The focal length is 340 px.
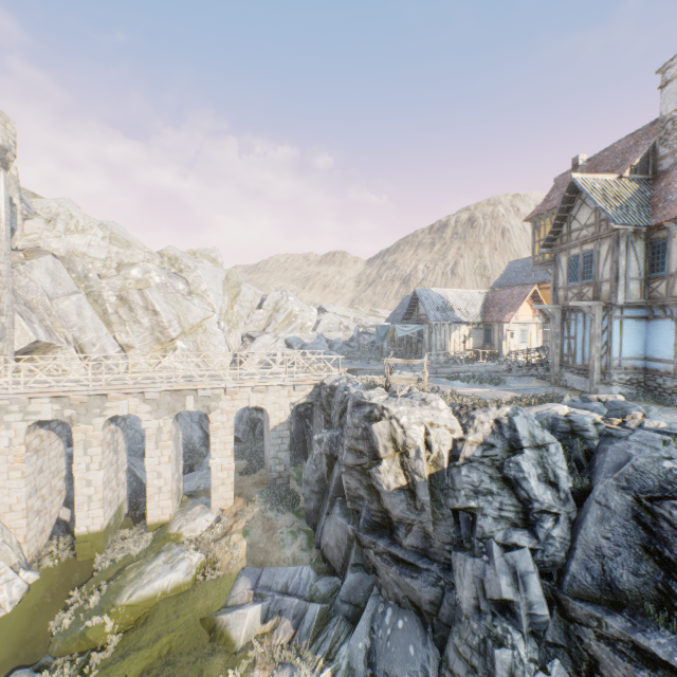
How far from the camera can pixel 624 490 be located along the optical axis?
8227 mm

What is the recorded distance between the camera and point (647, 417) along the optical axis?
10.1m

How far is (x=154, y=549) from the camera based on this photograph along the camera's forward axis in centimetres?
1548

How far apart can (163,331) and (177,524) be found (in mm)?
19330

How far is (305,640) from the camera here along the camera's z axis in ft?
34.8

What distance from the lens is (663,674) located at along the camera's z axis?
6453 millimetres

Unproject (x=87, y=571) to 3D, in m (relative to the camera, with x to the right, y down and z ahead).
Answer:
(-11.43, 10.62, 15.41)

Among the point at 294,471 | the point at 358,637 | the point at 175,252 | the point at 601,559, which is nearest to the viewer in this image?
the point at 601,559

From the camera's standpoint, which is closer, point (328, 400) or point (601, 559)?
point (601, 559)

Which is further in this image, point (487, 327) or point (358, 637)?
point (487, 327)

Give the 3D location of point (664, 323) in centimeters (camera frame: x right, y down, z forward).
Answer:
(1326, -62, 1376)

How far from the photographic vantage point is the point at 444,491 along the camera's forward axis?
10.1 meters

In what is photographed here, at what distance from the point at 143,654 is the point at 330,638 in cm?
594

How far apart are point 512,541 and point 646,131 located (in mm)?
20041

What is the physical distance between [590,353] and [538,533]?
9.65 metres

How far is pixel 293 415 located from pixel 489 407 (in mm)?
14452

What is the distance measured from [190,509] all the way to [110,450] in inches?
203

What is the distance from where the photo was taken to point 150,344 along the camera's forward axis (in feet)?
100

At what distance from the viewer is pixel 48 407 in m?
15.4

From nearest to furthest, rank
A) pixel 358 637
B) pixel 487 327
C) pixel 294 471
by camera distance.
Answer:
1. pixel 358 637
2. pixel 294 471
3. pixel 487 327

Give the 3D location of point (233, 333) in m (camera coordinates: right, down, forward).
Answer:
(-11.29, -0.51, 36.31)

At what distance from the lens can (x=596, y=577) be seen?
796cm

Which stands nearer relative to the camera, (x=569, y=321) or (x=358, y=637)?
(x=358, y=637)
